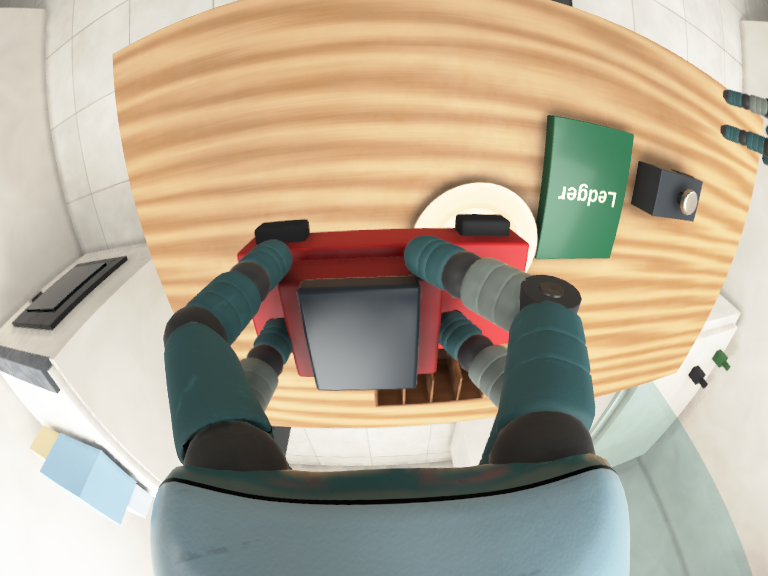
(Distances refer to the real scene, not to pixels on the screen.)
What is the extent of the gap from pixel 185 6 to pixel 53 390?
1461 mm

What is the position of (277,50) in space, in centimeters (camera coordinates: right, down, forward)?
(-13.6, -30.3, 29.8)

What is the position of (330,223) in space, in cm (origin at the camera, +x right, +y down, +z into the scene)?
(-7.6, -9.2, 43.0)

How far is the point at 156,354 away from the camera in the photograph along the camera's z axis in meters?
1.035

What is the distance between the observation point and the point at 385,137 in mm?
369

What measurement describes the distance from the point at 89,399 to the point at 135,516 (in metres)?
1.570

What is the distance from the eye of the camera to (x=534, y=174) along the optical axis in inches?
15.49

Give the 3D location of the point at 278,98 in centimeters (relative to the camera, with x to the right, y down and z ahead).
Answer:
(-13.6, -24.5, 33.4)

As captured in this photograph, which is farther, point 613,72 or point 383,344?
point 613,72

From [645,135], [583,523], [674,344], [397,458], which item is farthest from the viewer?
[397,458]

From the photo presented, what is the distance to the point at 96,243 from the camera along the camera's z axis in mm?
1205

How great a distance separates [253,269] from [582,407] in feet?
0.320

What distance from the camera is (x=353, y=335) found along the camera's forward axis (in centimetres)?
11.7

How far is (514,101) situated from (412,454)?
2.471 metres

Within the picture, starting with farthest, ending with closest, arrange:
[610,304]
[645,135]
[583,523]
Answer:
1. [610,304]
2. [645,135]
3. [583,523]

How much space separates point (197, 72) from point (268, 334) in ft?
1.366

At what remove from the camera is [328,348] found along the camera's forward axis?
120 mm

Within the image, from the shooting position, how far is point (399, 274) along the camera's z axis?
11.9 centimetres

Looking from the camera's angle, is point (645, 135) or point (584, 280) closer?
point (645, 135)

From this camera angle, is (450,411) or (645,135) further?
(450,411)

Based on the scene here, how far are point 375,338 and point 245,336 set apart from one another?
19.56 inches

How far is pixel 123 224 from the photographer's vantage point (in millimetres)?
1168

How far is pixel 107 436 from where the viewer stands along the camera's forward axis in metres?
0.683
